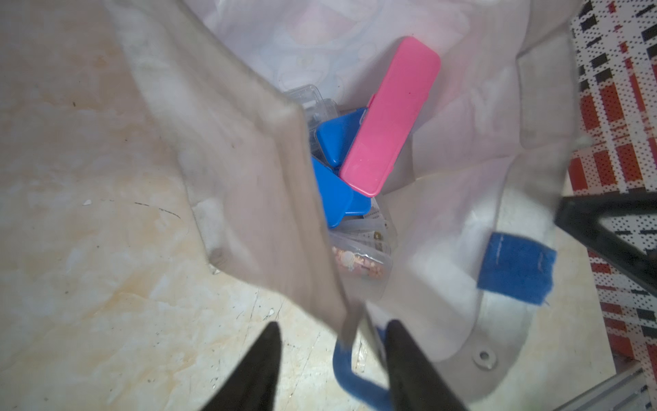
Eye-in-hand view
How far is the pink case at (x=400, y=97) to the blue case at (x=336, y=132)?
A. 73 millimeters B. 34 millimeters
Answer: A
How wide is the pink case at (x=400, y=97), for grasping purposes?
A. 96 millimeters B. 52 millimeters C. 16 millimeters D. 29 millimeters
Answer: B
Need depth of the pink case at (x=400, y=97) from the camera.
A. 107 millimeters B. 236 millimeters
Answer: B
